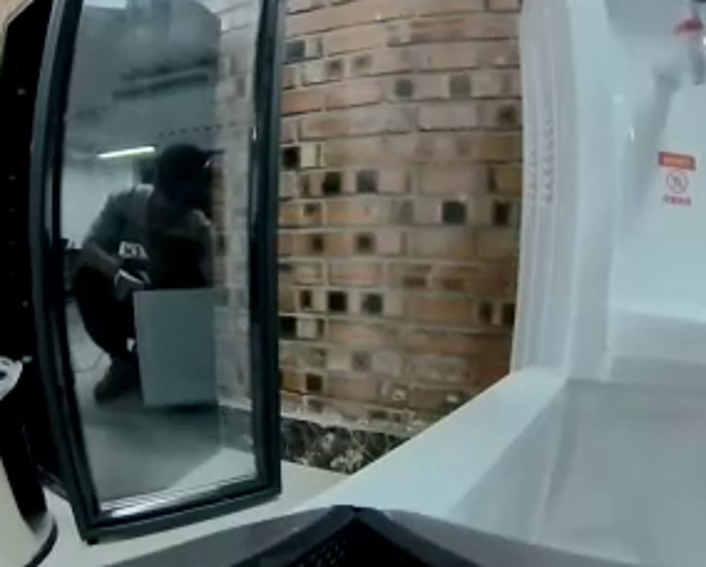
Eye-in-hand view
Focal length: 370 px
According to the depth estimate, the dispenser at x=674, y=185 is 0.25 metres from the camera.
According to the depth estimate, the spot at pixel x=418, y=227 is 0.70 metres from the camera.
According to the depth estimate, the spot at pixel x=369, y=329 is 0.75 metres from the camera.
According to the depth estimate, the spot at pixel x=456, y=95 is 0.66 metres from the camera.
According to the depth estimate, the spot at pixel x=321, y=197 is 0.77 metres from the camera.
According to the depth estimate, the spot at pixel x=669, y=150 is 0.25 metres from the camera.
